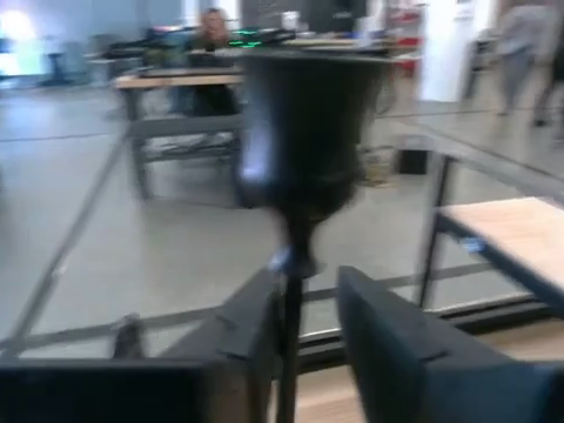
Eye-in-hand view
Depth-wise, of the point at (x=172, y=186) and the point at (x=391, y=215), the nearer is the point at (x=391, y=215).
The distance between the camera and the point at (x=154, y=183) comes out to 10 ft.
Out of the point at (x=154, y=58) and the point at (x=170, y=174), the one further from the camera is the point at (x=170, y=174).
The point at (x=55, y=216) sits 8 ft from the camera.
